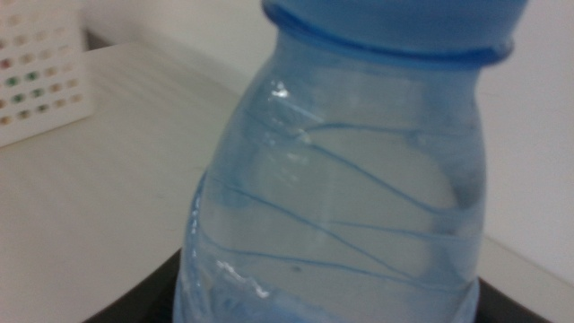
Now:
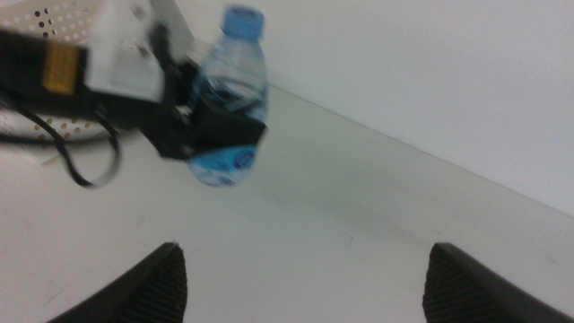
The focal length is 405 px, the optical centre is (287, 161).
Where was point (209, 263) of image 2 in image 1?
out of view
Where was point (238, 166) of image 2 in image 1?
moved
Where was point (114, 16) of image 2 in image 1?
moved
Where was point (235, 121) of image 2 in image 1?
moved
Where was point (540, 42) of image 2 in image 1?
out of view
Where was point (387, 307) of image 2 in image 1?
out of view
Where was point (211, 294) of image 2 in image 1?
out of view
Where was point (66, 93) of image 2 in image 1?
moved
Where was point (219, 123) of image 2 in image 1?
moved
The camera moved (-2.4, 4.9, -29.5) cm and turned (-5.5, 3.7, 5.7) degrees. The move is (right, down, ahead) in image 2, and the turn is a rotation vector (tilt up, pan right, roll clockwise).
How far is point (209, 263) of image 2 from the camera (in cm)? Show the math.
Same point in image 1: out of view, so can't triangulate
Depth ≈ 44.0 cm
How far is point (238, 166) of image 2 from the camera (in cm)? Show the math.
Same point in image 1: it moved, so can't triangulate
Depth ≈ 34.3 cm
